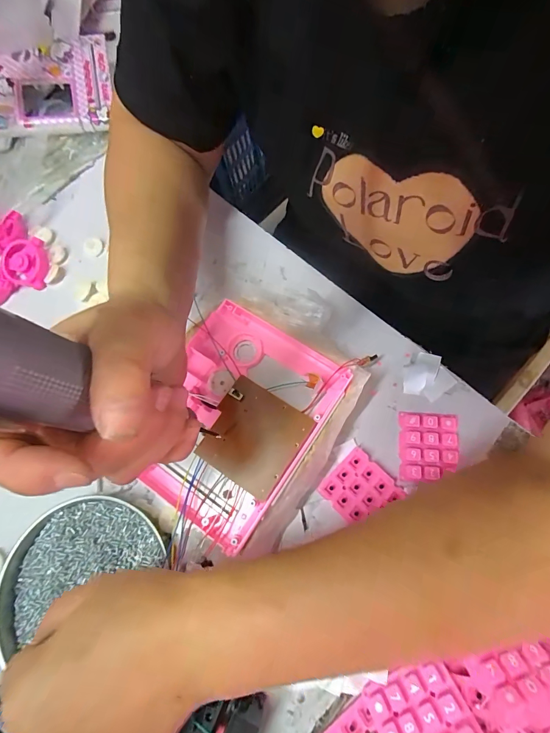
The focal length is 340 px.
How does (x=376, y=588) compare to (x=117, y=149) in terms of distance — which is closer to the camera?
(x=376, y=588)

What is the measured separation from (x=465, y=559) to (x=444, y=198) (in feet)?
0.62

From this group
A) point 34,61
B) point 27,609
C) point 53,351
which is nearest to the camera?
point 53,351

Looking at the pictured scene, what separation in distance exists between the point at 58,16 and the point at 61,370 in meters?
0.58

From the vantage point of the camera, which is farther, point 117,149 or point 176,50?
point 117,149

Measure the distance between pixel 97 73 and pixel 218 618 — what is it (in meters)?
0.58

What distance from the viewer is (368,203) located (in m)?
0.22

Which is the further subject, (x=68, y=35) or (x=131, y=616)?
(x=68, y=35)

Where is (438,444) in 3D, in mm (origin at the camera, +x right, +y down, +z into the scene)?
(140, 66, 278)

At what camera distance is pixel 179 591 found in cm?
17.3

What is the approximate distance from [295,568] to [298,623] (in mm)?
23

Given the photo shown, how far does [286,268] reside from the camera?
361 millimetres

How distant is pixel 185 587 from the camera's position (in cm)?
17.4

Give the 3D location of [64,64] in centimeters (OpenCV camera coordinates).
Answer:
(-25.1, -36.5, 43.6)

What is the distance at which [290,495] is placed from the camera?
0.26 metres

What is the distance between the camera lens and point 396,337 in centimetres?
31.9

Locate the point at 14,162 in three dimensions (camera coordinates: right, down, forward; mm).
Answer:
(-303, -240, 425)

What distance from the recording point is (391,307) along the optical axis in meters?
0.43

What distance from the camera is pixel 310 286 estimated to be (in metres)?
0.35

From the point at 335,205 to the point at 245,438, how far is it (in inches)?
7.33

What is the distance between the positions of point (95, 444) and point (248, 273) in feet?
0.86

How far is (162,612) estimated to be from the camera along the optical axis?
16.6 cm

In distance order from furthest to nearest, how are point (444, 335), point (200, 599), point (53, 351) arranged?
point (444, 335) > point (200, 599) > point (53, 351)
